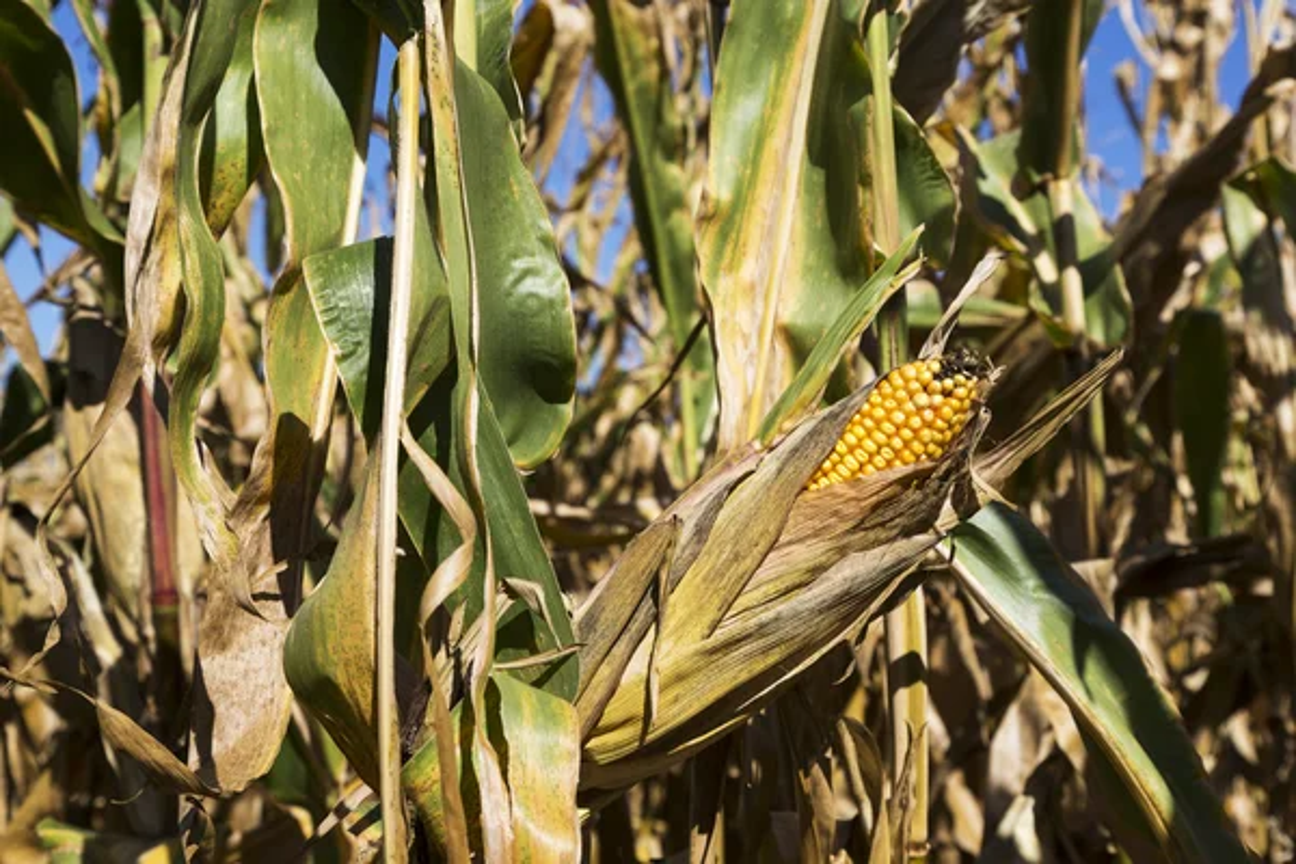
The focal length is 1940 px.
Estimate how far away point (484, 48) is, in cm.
78.4
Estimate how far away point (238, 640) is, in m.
0.751
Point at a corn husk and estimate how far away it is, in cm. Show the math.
Position in the image: (767, 582)
Opposite edges: (582, 716), (1117, 353)
Size in the image = √((1117 - 582)² + (716 - 353)²) = 647 px
Actual size ≈ 24.0 cm
Distance = focal length · actual size / size in the image = 1940 · 24.0 / 647 = 72.0 cm
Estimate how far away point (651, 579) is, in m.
0.705
